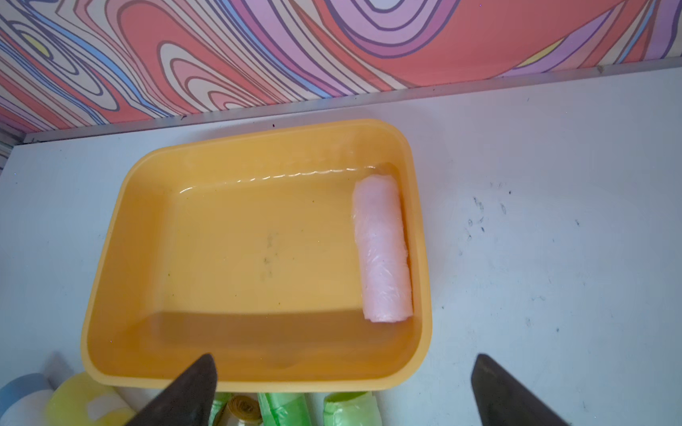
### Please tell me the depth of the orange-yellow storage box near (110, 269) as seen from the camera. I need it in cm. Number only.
31.1

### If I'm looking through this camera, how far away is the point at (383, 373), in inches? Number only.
8.7

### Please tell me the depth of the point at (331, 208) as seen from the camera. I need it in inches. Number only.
13.8

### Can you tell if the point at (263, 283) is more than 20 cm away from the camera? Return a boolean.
True

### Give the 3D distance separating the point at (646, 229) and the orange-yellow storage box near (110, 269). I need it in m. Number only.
0.590

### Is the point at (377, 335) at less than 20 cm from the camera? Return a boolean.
False

